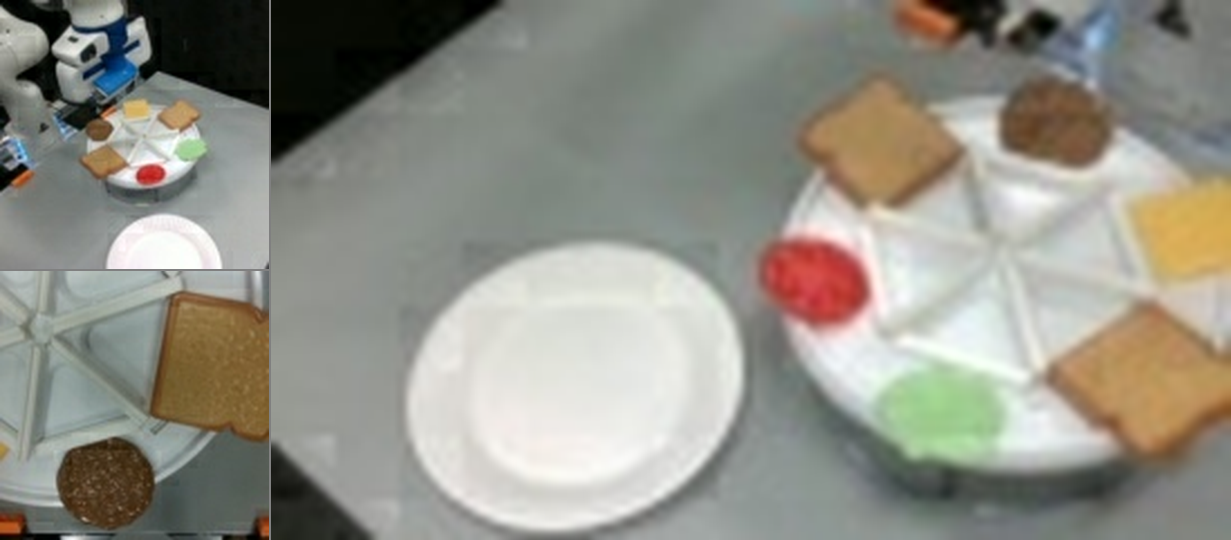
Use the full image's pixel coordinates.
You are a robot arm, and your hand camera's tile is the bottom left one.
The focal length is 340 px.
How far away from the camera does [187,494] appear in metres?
0.36

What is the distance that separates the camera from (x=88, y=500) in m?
0.26

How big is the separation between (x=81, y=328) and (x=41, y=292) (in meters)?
0.03

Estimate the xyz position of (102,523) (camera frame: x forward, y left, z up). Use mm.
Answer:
(261, 33, -82)

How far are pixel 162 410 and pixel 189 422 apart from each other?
1.9 centimetres

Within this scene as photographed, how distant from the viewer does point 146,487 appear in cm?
25.4

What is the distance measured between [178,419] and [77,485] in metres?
0.09

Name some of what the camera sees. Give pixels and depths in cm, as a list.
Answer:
- patty (106, 482): 25.5 cm
- toast square (209, 366): 21.1 cm

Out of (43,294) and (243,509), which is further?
(243,509)

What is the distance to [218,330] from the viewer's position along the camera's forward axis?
203mm

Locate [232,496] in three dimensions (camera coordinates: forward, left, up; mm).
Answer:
(361, -91, -85)

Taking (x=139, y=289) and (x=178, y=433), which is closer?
(x=139, y=289)

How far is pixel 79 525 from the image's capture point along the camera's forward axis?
38.9 cm

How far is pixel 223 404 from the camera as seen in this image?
0.716 ft

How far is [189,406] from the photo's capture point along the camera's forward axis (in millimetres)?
223

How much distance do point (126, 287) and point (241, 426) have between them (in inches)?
4.45

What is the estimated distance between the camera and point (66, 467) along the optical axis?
0.829 ft

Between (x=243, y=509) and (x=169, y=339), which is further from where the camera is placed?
(x=243, y=509)
